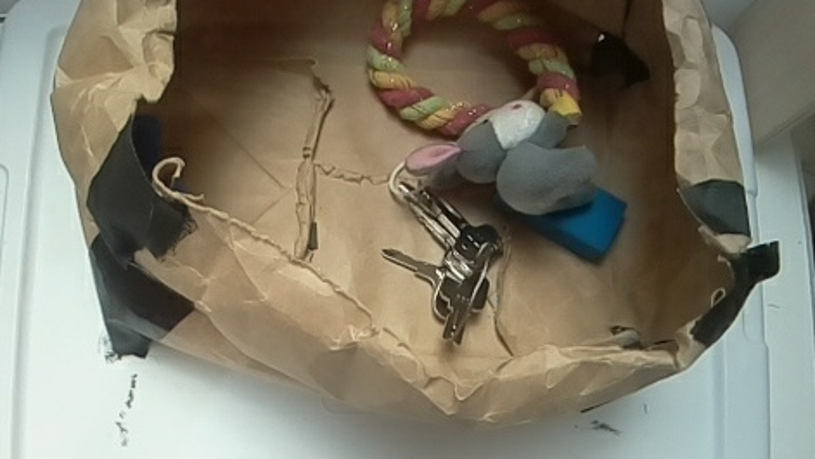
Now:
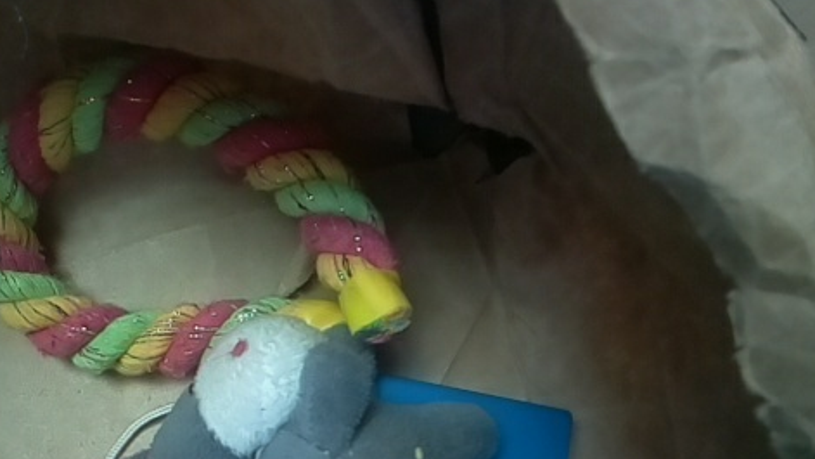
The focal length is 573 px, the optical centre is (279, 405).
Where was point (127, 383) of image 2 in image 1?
[416, 133]
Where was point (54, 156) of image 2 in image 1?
[433, 11]
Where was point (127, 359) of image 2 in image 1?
[432, 116]
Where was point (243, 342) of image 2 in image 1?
[519, 104]
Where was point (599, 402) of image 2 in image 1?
[641, 206]
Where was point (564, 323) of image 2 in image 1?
[636, 167]
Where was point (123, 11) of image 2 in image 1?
out of view
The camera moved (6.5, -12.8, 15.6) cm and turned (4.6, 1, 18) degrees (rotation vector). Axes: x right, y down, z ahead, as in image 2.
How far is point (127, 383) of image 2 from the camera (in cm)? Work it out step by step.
Same point in image 1: (416, 133)
Lens distortion: small
Corrected for the turn = (416, 133) rotated by (-4.6, -1, -18) degrees = (321, 161)
Shift in y = 161 - 383 = -222 px
Pixels from centre = 161 - 405 = -244 px
Depth = (focal length · move down - pixels from centre · move ahead) / shift = (573 · (-12.8) - (-244) · 15.6) / (-222) = (-7334.4 - (-3806.4)) / (-222) = -3528 / (-222) = 15.9 cm
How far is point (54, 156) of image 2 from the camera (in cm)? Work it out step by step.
Same point in image 1: (433, 11)
Lens distortion: too large to triangulate
Depth ≈ 13.4 cm
